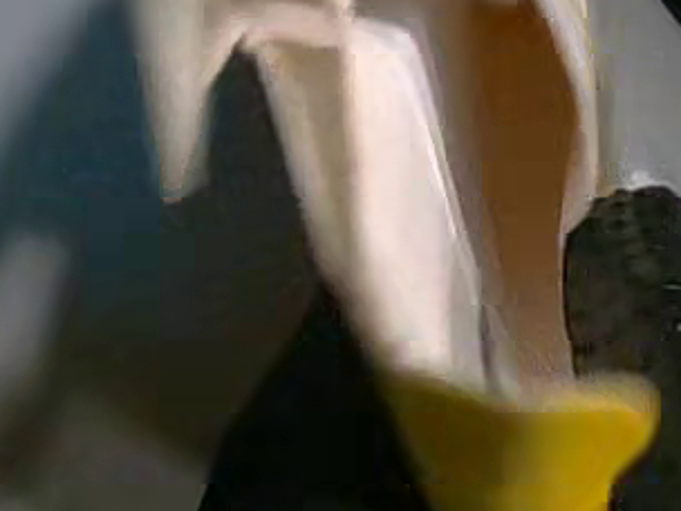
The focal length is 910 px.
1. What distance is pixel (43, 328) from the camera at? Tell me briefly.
From the viewpoint of this photo, pixel (43, 328) is 9.7 cm away.
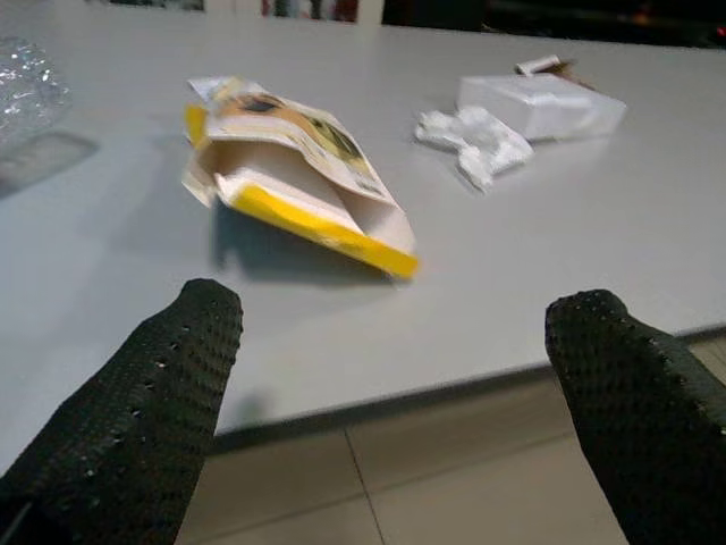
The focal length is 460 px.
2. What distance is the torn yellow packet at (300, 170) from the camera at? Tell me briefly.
From the viewpoint of this photo, the torn yellow packet at (300, 170) is 23.0 cm away.
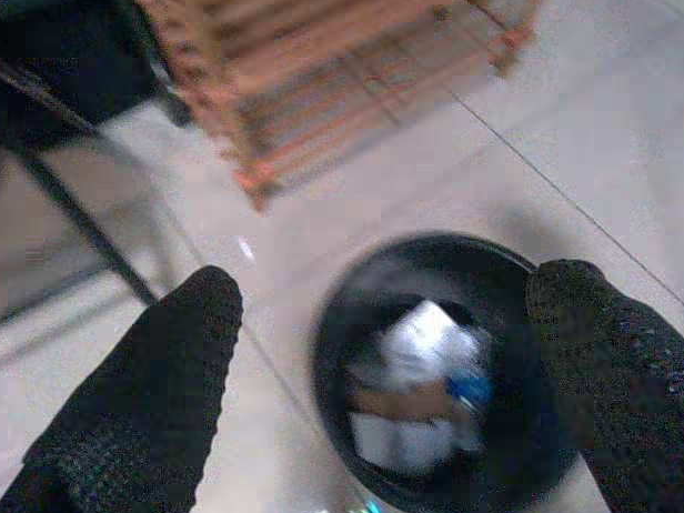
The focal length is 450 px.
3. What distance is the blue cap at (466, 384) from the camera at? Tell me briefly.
From the viewpoint of this photo, the blue cap at (466, 384) is 56.9 cm away.
